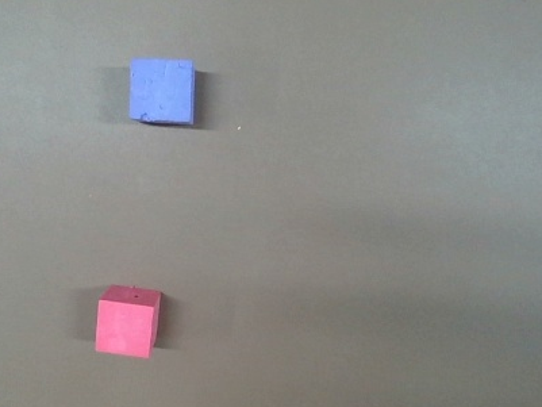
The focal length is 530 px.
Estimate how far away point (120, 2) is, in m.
0.555
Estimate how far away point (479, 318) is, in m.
0.602
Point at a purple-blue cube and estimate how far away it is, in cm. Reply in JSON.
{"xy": [164, 91], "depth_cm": 51.6}
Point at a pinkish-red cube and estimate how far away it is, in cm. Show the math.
Pixel: (127, 319)
Edges: (123, 354), (131, 287)
Size in the image = sqrt((131 - 123)**2 + (354 - 287)**2) = 67 px
True size ~ 7.6 cm
Depth = focal length * true size / size in the image = 530 * 7.6 / 67 = 60.1 cm
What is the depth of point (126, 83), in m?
0.570
